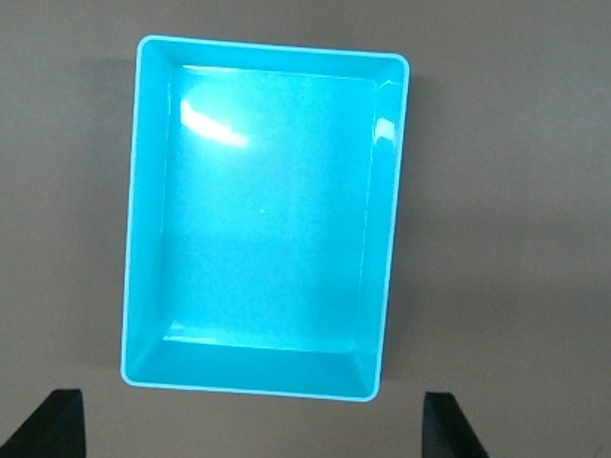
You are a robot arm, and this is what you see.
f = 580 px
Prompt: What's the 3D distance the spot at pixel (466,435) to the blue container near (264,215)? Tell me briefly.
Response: Looks like 499 mm.

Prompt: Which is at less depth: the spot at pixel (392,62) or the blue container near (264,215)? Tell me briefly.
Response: The spot at pixel (392,62), it seems.

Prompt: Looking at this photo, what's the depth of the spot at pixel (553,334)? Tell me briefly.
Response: About 645 mm.

